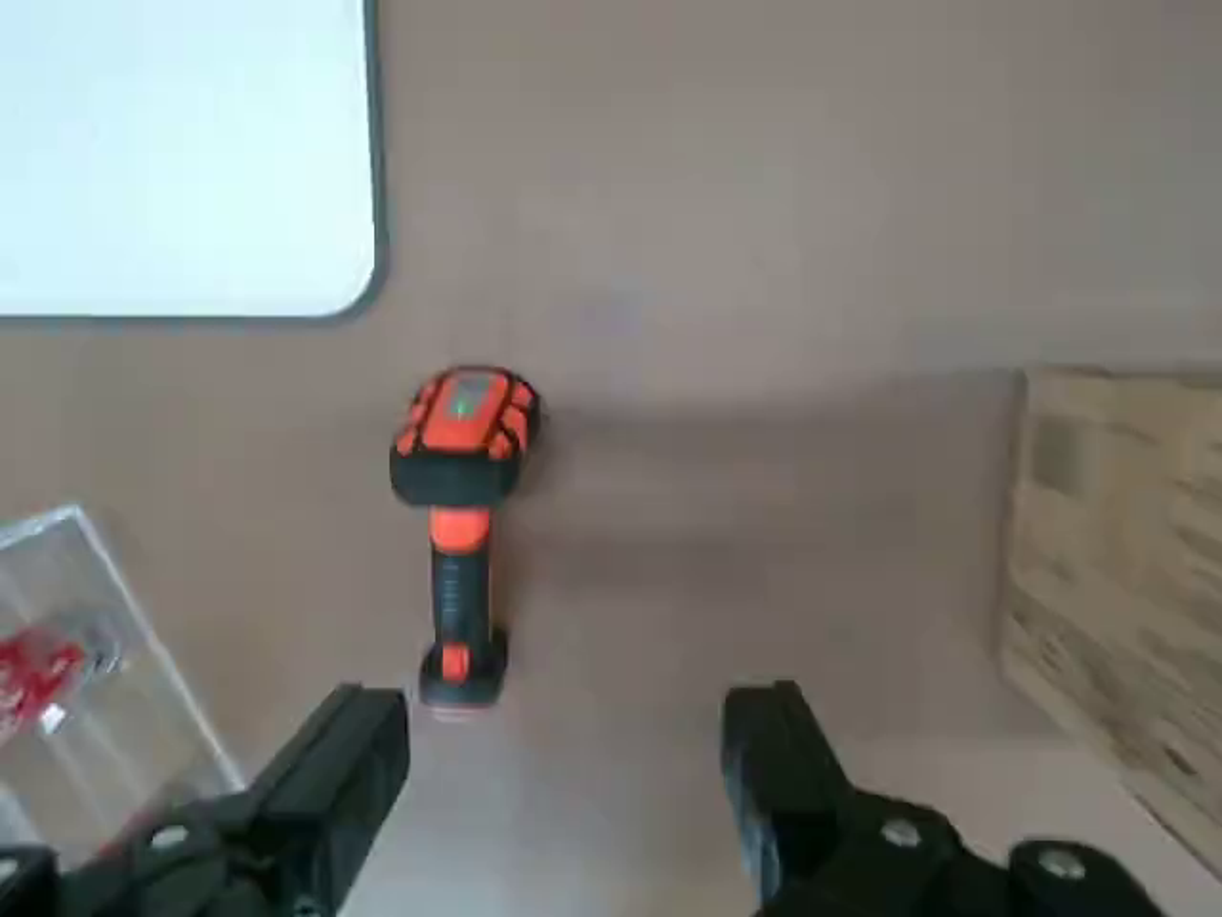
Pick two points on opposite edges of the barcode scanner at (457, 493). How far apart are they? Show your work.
Actual size ~ 19.8 cm
Endpoints: (428, 704), (476, 367)
Apparent size = sqrt((476 - 428)**2 + (704 - 367)**2) = 340 px
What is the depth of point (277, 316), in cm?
45.5
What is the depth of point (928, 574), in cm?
47.9
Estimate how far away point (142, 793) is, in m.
0.519
